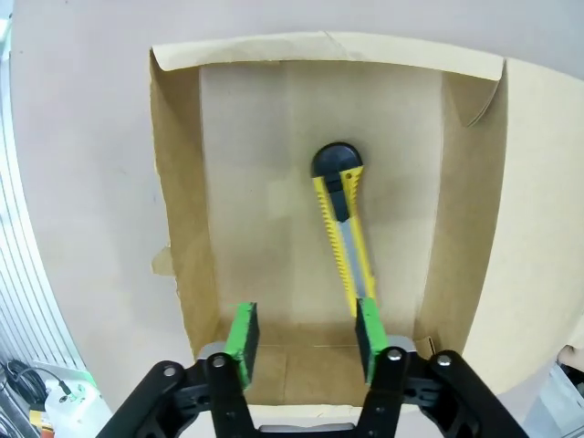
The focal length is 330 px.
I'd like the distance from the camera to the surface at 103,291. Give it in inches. About 11.2 inches from the camera.
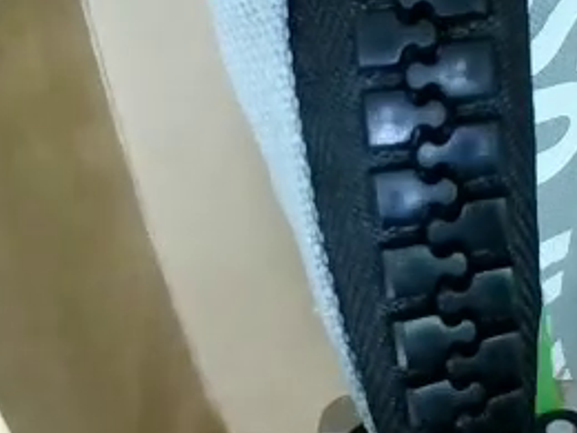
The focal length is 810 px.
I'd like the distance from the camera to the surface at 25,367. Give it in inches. About 7.6 inches from the camera.
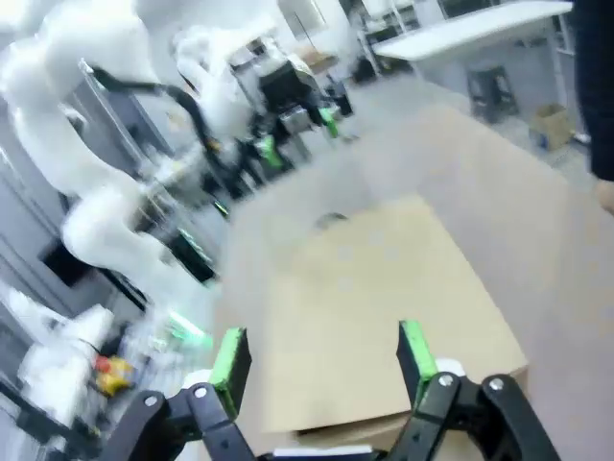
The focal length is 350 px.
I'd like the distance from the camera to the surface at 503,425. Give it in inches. About 3.0 inches from the camera.
